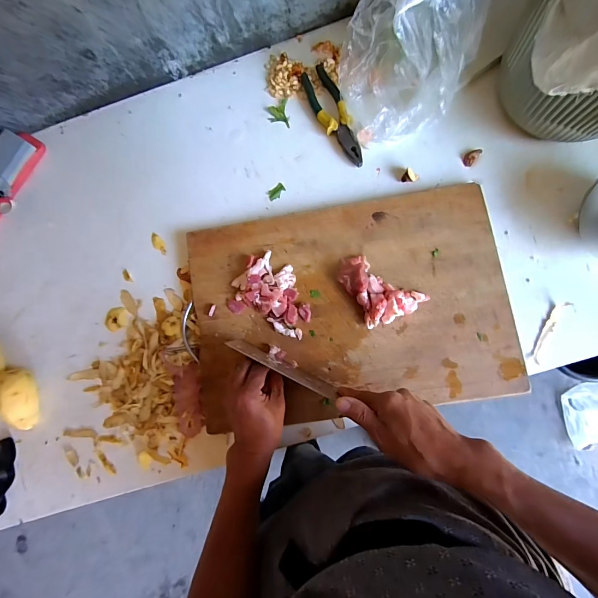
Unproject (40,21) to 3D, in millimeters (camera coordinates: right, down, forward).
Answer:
(-375, -402, 479)

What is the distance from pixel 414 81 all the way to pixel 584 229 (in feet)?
1.13

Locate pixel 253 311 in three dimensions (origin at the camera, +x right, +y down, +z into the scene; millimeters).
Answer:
(-74, 20, 527)

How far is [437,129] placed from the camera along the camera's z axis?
22.36 inches

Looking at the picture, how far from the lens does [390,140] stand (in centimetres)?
57.2

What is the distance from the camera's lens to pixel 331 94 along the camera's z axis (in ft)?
1.96

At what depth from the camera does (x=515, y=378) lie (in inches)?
19.22

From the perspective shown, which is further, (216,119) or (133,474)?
(216,119)

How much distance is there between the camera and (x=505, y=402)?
1.20 metres

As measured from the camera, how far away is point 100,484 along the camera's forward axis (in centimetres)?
52.8

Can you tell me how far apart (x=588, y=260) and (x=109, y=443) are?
813 millimetres

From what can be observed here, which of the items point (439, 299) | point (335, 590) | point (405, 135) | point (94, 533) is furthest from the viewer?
point (94, 533)

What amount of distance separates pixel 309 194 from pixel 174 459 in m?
0.49

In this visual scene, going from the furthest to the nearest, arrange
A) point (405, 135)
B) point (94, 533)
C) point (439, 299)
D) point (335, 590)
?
point (94, 533)
point (405, 135)
point (439, 299)
point (335, 590)

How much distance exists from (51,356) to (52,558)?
4.306 feet

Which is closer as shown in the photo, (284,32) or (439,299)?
(439,299)

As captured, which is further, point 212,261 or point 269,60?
point 269,60

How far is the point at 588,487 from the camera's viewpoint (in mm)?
1185

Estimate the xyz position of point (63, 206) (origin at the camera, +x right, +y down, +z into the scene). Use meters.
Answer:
(-0.437, -0.171, 0.603)

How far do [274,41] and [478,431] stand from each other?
4.350 ft

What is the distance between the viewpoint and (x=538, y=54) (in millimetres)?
431

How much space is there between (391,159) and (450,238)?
6.63 inches

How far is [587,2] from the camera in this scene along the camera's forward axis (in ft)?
1.20
